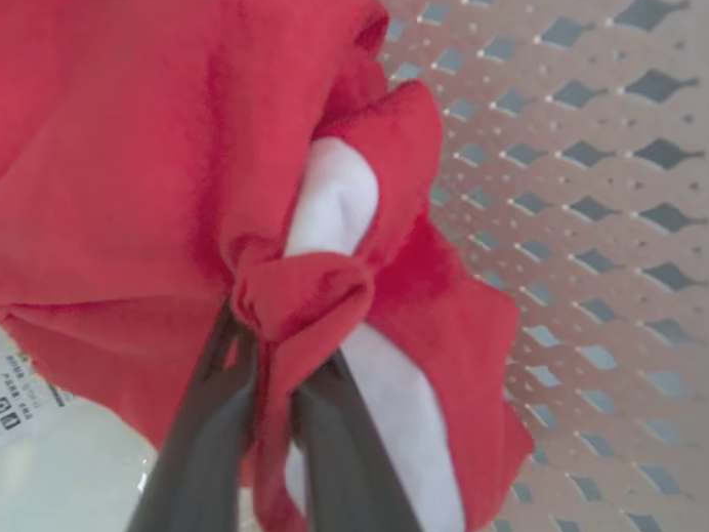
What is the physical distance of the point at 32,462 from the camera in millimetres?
163

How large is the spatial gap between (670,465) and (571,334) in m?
0.035

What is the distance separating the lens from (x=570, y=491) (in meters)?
0.144

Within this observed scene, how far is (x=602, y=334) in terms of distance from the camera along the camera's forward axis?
4.98 inches

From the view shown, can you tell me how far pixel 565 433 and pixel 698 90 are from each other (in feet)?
0.300

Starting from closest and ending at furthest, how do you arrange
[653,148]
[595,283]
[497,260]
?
1. [653,148]
2. [595,283]
3. [497,260]

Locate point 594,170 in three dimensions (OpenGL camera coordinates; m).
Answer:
(0.050, 0.020, -0.112)

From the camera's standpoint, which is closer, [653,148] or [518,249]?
[653,148]

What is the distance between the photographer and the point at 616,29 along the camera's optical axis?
94 mm

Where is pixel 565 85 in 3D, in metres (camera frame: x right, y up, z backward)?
(0.042, 0.036, -0.107)

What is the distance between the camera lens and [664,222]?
106mm

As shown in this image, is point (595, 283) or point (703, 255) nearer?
point (703, 255)

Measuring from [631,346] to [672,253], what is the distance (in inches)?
1.01

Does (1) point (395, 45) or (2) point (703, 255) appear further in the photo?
(1) point (395, 45)

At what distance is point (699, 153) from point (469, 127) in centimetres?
5.0

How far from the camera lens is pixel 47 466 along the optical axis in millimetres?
165

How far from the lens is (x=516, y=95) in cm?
11.7

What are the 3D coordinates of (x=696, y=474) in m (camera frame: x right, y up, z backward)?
(0.075, -0.046, -0.118)

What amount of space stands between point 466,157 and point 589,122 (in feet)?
0.114

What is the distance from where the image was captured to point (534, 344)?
0.143m

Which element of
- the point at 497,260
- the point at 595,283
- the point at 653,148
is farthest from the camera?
the point at 497,260

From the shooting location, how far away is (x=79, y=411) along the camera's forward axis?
0.541 ft

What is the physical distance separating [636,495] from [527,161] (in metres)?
0.086
